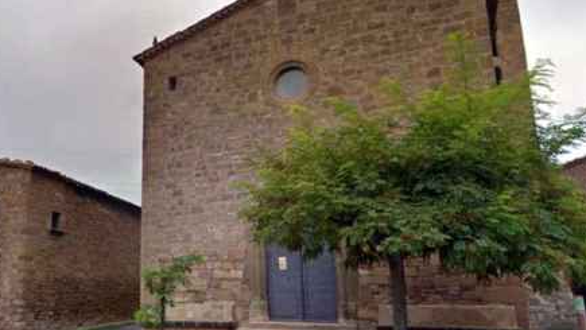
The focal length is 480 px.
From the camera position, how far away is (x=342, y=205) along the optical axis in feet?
20.1

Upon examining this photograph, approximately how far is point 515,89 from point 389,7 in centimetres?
538

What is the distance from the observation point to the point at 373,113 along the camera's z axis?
10697 millimetres

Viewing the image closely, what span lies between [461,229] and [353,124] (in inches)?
80.9

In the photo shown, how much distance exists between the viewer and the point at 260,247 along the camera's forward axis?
10715 millimetres

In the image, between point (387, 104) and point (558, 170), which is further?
point (387, 104)

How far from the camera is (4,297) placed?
13.5 m

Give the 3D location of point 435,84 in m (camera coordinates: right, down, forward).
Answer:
(3.02, -1.72, 10.49)

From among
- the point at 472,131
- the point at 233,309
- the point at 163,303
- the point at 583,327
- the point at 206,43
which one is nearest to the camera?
the point at 472,131

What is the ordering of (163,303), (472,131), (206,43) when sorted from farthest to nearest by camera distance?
(206,43) > (163,303) > (472,131)

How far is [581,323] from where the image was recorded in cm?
710

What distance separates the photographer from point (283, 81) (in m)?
11.8

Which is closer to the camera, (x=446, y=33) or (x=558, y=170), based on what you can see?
(x=558, y=170)

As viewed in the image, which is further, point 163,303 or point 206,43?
point 206,43

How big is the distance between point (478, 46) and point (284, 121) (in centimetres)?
440

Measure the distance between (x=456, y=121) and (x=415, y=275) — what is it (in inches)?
161

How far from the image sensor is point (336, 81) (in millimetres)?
11202

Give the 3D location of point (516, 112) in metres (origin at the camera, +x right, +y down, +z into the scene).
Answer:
(3.11, -0.73, 6.92)

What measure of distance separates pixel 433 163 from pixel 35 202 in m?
12.4

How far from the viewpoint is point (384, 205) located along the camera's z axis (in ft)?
20.0

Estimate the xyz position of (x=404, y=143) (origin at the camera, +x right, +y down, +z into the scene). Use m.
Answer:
(1.48, -0.28, 6.52)

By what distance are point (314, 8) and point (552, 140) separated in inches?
267

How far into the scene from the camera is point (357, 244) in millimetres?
6385
